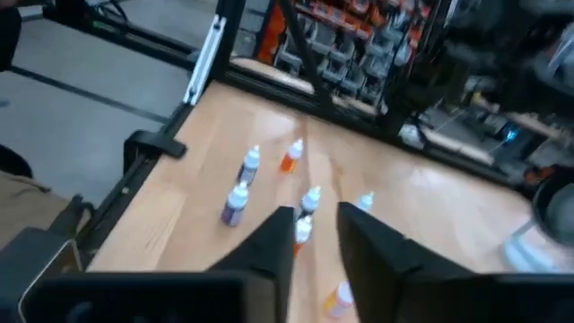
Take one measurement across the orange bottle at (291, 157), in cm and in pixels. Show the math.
True span: about 5.0 cm
Endpoints: (284, 171), (302, 139)
Apparent span = sqrt((302 - 284)^2 + (171 - 139)^2) = 37 px
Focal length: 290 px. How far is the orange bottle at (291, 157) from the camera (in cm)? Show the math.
Depth = focal length * true span / apparent span = 290 * 5.0 / 37 = 39.2 cm
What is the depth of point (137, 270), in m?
0.22
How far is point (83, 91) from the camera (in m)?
1.75
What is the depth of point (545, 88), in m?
0.29
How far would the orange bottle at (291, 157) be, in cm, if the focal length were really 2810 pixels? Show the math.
Depth = focal length * true span / apparent span = 2810 * 5.0 / 37 = 379.7 cm
